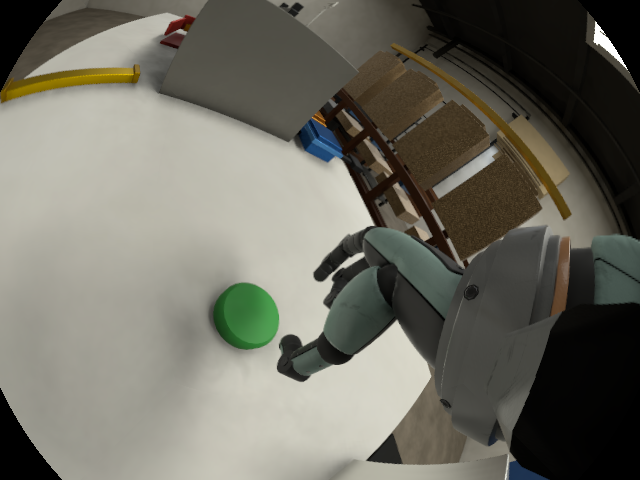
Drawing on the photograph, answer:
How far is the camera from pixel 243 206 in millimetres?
259

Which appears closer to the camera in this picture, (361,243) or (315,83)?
(361,243)

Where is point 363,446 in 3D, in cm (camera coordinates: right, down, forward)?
(5.6, 26.7, 17.8)

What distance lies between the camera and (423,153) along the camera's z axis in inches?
43.94

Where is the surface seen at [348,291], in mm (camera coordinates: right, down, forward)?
(11, 20, 81)

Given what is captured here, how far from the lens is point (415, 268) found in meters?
0.067

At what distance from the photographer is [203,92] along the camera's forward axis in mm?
266

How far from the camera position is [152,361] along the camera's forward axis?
108 mm

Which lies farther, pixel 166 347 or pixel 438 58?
pixel 438 58

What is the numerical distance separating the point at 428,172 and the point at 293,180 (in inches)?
40.69

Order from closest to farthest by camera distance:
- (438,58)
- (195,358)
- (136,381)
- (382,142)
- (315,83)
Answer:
(136,381) → (195,358) → (315,83) → (382,142) → (438,58)

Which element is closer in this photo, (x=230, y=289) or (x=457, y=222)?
(x=230, y=289)

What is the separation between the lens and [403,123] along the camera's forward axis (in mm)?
1283

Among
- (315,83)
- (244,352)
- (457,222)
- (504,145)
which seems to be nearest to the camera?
(244,352)

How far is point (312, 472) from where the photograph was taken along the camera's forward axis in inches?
4.88

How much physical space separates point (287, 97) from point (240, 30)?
163 mm

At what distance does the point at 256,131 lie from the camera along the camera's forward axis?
37.3cm

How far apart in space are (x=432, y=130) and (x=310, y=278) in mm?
1295

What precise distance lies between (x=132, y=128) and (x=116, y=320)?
9.34 inches

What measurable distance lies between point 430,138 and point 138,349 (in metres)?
1.460

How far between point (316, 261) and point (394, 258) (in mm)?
231

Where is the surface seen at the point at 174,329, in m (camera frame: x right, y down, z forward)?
(-0.119, 0.073, 0.135)

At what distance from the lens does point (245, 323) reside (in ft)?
0.541
